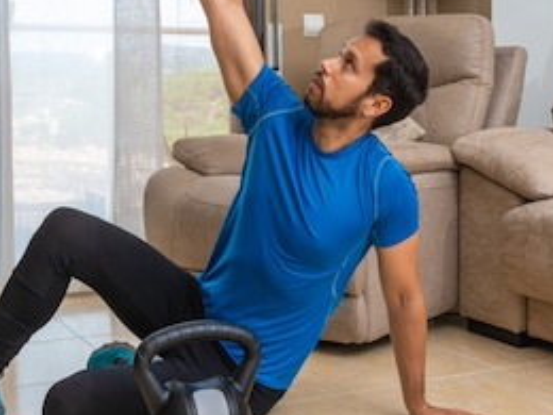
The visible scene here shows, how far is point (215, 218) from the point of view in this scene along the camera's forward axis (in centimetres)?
314

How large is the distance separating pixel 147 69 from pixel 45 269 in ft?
6.31

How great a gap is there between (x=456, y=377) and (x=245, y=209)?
36.9 inches

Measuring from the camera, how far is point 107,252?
231 cm

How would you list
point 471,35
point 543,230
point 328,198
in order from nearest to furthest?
point 328,198
point 543,230
point 471,35

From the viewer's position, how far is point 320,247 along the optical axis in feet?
6.99

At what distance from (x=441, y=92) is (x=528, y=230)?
91 cm

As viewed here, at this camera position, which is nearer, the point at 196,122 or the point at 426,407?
the point at 426,407

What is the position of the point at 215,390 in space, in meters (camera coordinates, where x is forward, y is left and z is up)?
(2.03, 0.11, -0.34)

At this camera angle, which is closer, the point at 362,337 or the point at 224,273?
the point at 224,273

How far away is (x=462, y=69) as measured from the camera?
3.69 metres

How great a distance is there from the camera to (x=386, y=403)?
2.60 metres

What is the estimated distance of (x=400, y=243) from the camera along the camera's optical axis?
87.5 inches

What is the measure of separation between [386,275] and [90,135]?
2086 mm

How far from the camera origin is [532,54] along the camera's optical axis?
459cm

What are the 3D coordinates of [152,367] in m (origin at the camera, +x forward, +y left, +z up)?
(2.13, 0.24, -0.31)

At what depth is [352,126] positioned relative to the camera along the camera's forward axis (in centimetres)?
216

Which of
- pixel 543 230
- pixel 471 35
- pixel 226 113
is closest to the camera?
pixel 543 230

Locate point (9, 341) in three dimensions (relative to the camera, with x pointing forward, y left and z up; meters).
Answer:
(2.34, 0.57, -0.29)

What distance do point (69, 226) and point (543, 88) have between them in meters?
2.88

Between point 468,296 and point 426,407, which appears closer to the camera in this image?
point 426,407

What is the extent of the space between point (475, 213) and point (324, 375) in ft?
2.39

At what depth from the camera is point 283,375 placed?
2.27m
